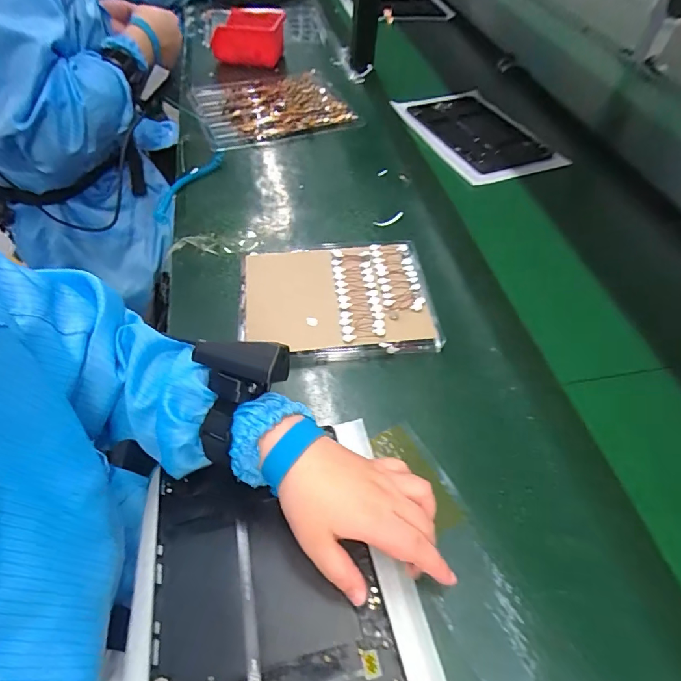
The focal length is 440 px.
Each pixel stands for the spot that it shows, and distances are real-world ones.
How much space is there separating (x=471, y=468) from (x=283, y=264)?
0.318m

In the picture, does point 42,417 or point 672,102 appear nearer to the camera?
point 42,417

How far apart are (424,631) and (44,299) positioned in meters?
0.344

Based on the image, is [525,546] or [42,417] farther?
[525,546]

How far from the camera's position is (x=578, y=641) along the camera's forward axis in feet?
1.036

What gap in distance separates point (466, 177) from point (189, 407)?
598mm

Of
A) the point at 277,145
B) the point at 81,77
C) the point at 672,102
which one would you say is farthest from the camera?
the point at 672,102

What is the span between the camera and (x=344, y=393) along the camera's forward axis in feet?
1.479

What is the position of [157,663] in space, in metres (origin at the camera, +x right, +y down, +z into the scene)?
(-0.118, 0.209, 0.286)

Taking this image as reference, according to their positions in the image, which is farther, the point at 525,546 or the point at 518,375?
the point at 518,375

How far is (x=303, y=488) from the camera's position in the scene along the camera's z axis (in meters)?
0.308

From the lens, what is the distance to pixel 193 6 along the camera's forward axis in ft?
4.061

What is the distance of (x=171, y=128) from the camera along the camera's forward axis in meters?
1.013

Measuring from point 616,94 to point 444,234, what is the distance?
80.4cm

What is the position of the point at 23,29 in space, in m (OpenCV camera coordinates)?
(-0.353, -0.347, 0.493)

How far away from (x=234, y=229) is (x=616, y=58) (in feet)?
3.679

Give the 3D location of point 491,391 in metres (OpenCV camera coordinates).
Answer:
(0.152, 0.051, 0.445)

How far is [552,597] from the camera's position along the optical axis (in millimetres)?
332

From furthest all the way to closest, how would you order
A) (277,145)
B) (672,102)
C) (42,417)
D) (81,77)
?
(672,102) > (277,145) > (81,77) > (42,417)

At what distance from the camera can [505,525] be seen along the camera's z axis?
0.364 m

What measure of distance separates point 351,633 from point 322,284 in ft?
1.138

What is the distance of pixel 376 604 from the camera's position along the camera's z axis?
30.4 cm

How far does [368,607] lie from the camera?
0.303 m
